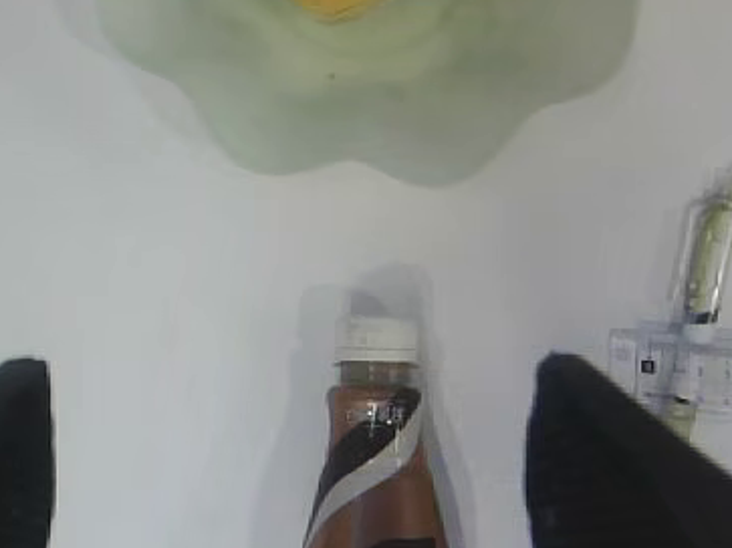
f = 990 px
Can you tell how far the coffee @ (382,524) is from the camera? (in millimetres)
From the viewpoint of this photo, the coffee @ (382,524) is 366 mm away.
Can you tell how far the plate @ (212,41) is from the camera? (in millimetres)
From the viewpoint of this photo, the plate @ (212,41) is 398 mm away.
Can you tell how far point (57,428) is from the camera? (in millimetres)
From the viewpoint of this photo, point (57,428) is 413 mm away.
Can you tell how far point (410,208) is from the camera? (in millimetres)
From the viewpoint of this photo, point (410,208) is 421 mm away.
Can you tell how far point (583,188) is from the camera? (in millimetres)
From the viewpoint of this photo, point (583,188) is 424 mm away.
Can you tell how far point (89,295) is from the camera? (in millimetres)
From the viewpoint of this photo, point (89,295) is 415 mm away.
